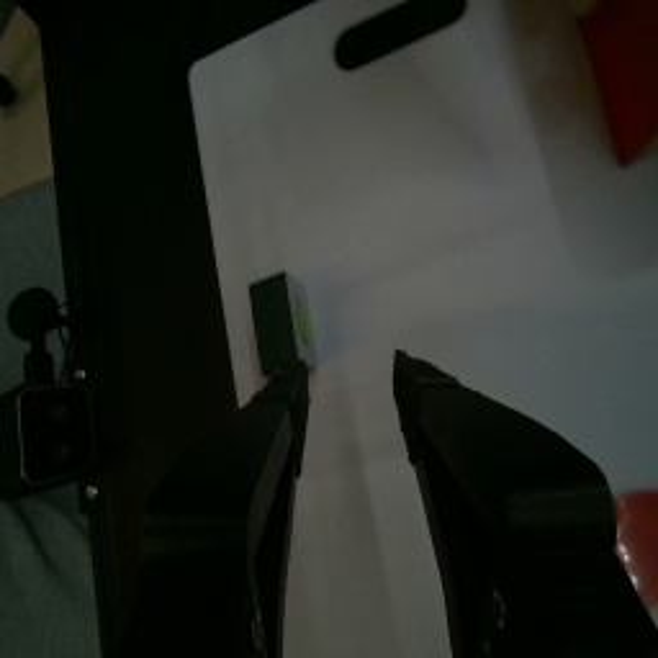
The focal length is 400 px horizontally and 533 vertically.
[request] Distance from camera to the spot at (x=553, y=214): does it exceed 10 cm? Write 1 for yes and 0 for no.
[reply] 1
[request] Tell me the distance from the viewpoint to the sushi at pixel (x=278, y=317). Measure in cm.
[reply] Its depth is about 20.9 cm.
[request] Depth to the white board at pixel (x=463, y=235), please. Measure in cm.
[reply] That's 22.8 cm.
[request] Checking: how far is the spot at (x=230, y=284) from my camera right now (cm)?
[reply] The spot at (x=230, y=284) sits about 25.5 cm away.
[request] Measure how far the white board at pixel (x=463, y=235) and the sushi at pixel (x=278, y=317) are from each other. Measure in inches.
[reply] Looks like 4.3 in.
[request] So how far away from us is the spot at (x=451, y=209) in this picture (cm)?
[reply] It's roughly 23.1 cm from the lens.
